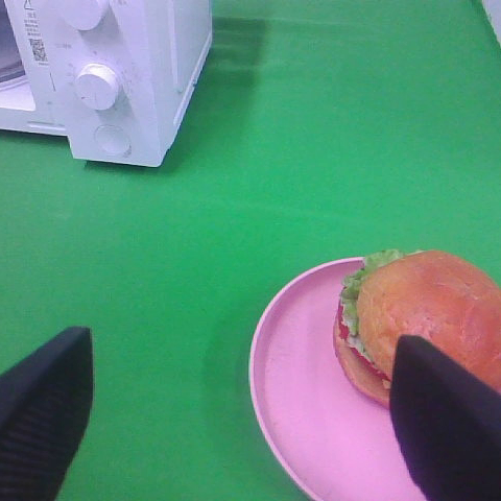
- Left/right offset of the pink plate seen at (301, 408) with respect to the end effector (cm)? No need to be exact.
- Right: 4 cm
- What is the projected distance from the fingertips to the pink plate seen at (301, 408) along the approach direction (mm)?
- 191 mm
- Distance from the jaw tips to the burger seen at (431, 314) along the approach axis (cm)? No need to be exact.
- 17 cm
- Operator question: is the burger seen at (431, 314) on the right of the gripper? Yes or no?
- Yes
